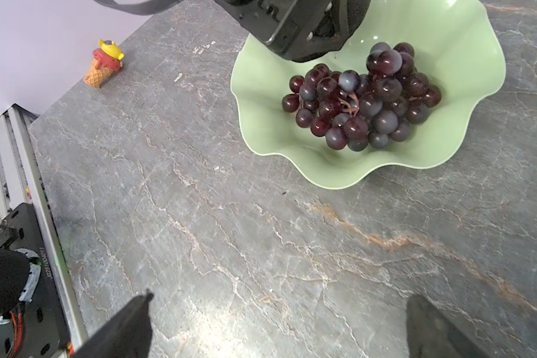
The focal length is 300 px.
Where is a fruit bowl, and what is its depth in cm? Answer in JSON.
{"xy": [423, 12], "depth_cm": 28.3}
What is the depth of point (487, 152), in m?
0.251
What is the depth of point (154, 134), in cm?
38.5
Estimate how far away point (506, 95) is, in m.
0.267
